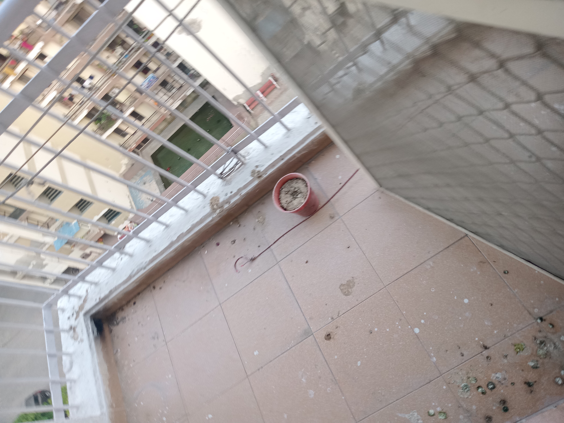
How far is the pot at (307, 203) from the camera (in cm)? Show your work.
Opposite edges: (272, 198), (318, 198)
True size ≈ 17.0 cm
Size in pixels = 318 - 272 = 46 px
Focal length ≈ 460 px
Distance from the camera = focal length · true size / size in pixels = 460 · 17.0 / 46 = 170.0 cm
